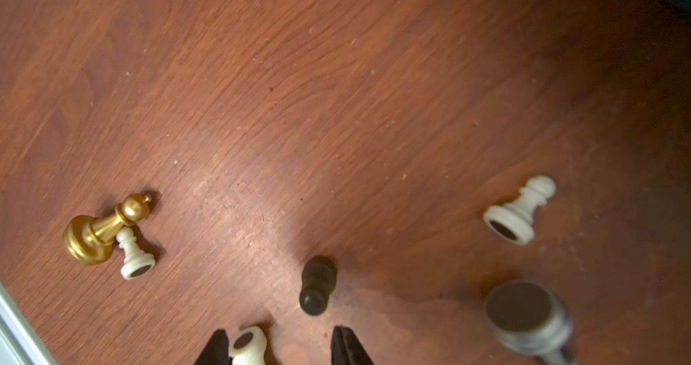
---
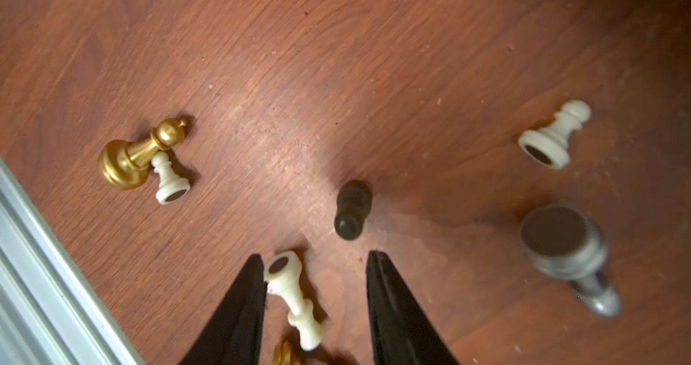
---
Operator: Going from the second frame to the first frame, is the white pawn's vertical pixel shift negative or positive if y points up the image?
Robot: negative
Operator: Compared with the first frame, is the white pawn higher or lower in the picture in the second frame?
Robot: higher
